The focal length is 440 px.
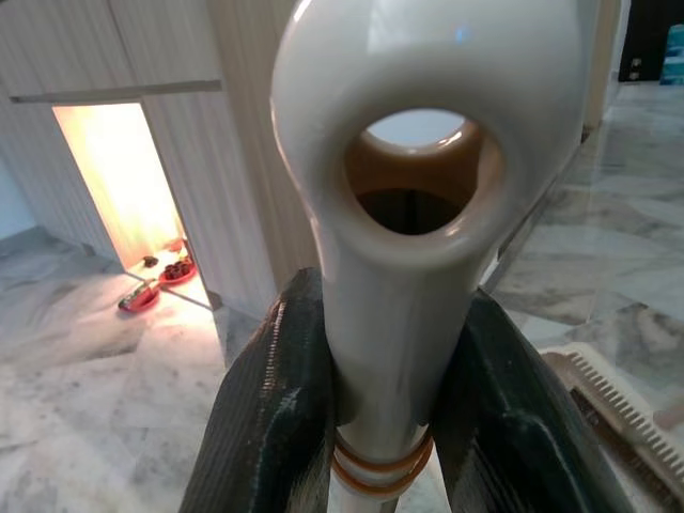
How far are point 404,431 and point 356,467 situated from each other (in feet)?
0.055

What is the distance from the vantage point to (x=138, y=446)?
41.32 inches

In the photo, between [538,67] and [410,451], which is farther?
[410,451]

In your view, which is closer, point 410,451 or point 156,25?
point 410,451

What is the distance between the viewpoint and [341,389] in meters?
0.072

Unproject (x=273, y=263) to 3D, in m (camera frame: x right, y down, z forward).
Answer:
(-0.198, 0.021, 1.188)

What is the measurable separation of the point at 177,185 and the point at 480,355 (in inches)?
52.49

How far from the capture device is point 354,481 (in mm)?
90

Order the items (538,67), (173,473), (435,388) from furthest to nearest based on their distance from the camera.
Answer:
1. (173,473)
2. (435,388)
3. (538,67)

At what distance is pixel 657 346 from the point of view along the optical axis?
1.115 meters

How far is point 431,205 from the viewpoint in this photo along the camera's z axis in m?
0.066

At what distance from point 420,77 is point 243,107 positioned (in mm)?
1041

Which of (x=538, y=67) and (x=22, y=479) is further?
(x=22, y=479)

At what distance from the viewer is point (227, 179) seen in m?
1.114

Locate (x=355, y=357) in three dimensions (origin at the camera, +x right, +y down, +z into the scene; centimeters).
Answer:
(0.2, 1.5, 6.5)

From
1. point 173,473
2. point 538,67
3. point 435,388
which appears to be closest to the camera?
point 538,67

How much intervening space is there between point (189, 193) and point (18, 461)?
79.1 cm

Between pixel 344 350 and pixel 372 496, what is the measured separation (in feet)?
0.148

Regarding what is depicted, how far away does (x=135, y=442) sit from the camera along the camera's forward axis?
106.0cm

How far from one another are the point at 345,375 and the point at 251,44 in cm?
107.4

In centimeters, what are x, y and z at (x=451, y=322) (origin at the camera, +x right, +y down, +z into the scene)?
(1.5, 0.9, 6.2)

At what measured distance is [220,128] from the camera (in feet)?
3.395

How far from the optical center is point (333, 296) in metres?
0.062
